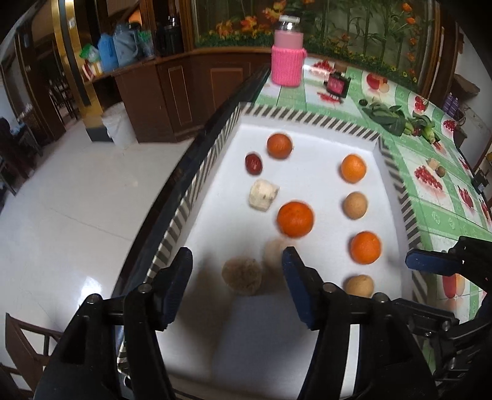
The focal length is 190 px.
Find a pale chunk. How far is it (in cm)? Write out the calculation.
Pixel: (263, 194)
Edges: (255, 209), (268, 182)
Span in the image = sqrt((268 - 255)^2 + (209 - 182)^2) = 30 px
Actual span: about 2.7 cm
Distance = focal length * actual span / span in the image = 190 * 2.7 / 30 = 17.1 cm
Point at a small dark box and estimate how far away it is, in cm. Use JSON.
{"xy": [337, 85], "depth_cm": 35.2}
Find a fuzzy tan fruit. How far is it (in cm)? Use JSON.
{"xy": [242, 276], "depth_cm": 12.9}
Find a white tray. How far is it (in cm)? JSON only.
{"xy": [325, 259], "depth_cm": 14.8}
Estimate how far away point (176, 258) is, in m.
0.105
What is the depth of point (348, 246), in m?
0.153
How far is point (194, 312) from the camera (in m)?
0.125
